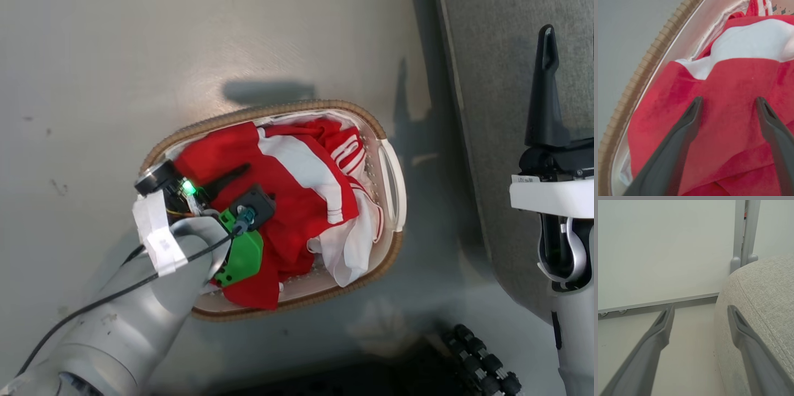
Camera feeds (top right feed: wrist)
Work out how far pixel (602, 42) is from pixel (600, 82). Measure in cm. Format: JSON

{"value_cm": 7}

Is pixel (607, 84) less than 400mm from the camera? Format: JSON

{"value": true}

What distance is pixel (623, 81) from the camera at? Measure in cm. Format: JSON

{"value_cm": 24}

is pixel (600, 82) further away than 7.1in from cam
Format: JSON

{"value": true}

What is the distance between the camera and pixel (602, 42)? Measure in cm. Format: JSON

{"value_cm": 27}

